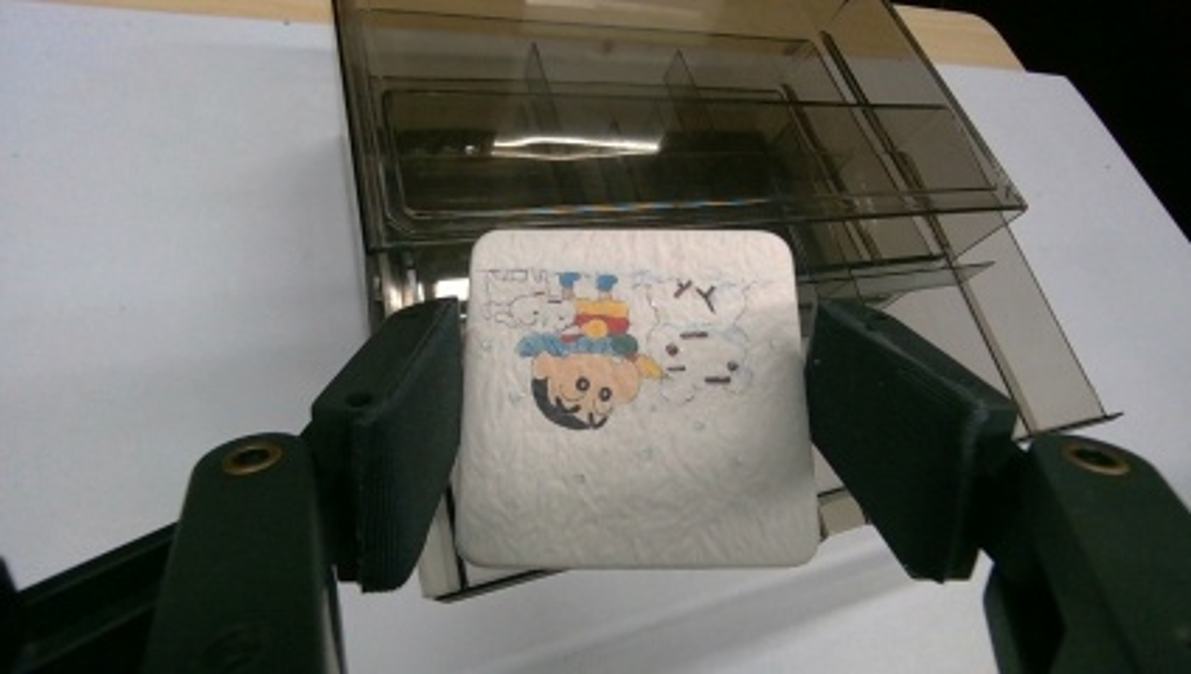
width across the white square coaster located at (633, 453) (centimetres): 5.4
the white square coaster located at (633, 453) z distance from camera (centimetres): 9.5
